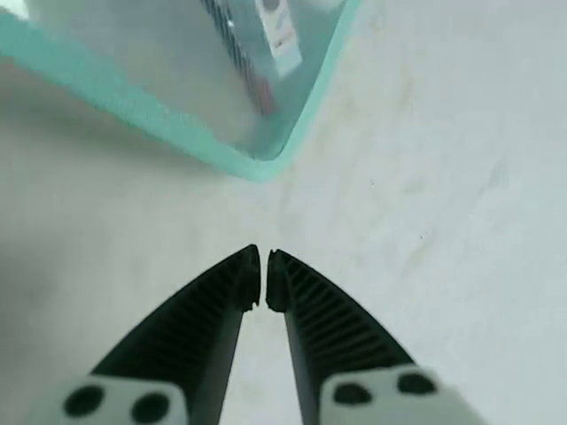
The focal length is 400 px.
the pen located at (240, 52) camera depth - 19.1 centimeters.
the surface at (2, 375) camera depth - 16.2 centimeters.
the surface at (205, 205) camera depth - 18.6 centimeters.
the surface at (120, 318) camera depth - 17.8 centimeters.
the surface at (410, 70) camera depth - 21.4 centimeters.
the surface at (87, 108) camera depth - 17.1 centimeters.
